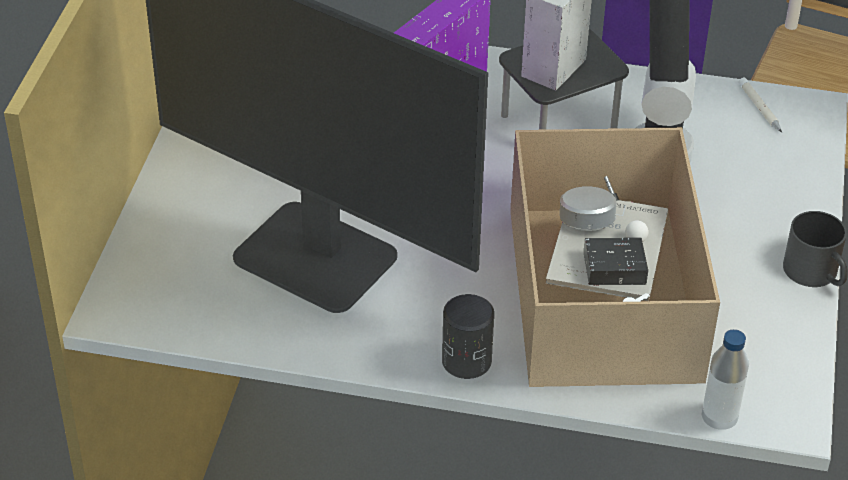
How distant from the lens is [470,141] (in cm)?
245.0

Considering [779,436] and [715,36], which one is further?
[715,36]

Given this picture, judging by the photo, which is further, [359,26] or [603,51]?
[603,51]

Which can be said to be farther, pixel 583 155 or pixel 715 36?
pixel 715 36

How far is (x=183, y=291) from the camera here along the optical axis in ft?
9.069

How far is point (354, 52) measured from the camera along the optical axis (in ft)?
8.129

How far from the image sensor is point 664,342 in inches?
101.42

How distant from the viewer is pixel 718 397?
8.314 ft

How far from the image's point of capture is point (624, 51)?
4015mm

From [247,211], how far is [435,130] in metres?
0.526

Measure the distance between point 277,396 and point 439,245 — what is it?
1336 millimetres

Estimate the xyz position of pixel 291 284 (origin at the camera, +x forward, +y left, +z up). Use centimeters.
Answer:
(276.4, 20.3, -6.8)

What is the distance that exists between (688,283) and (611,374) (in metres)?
0.219

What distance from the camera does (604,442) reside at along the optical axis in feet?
12.434

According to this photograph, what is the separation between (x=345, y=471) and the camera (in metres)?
3.725

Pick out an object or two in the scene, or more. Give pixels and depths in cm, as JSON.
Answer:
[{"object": "monitor", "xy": [328, 134], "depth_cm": 261.5}, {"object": "bottle", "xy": [726, 382], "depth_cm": 250.9}]

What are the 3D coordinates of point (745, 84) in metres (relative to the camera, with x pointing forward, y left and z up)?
(3.126, -0.558, 0.270)

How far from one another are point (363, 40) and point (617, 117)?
27.91 inches
